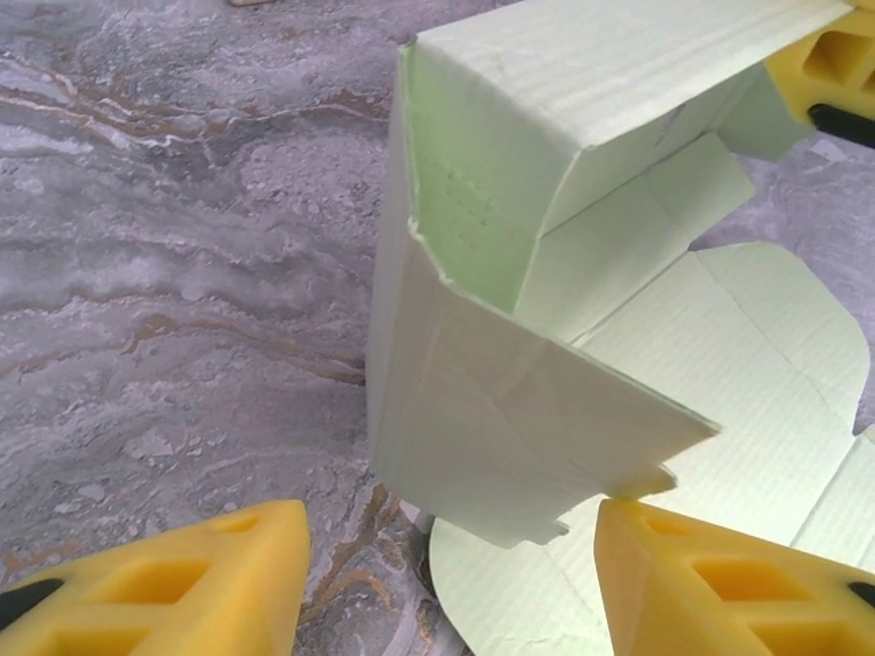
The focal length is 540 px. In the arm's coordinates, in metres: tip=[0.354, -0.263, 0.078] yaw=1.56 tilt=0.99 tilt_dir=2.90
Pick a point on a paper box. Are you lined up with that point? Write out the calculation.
Paper box: at (557, 351)
Going straight down, the gripper lands at: (374, 563)
Offset right in the image ≈ 0.000 m
Offset up in the image ≈ 0.016 m
Image right, in the arm's axes = (cos(yaw), sin(yaw)) = (cos(1.56), sin(1.56)) = (0.011, 1.000)
Image up, in the arm's axes = (-sin(yaw), cos(yaw)) = (-1.000, 0.011)
Move = offset right · image right + offset up · image up = 0.000 · (0.011, 1.000) + 0.016 · (-1.000, 0.011) = (-0.016, 0.000) m
Goal = tip + move = (0.354, -0.263) + (-0.016, 0.000) = (0.338, -0.263) m
Distance to move = √((-0.016)² + 0.000²) = 0.016 m
Lined up (within 0.02 m)? 0.016 < 0.02, so yes
